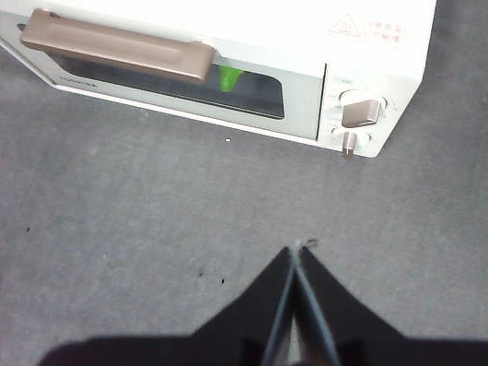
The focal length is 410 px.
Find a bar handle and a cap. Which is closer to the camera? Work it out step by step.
Bar handle: at (119, 46), depth ≈ 28.6 cm
Cap: at (230, 78), depth ≈ 35.6 cm
Comparison: 28.6 < 35.6
Closer: bar handle
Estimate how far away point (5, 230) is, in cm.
44.0
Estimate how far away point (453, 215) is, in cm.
44.8
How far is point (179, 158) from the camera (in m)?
0.46
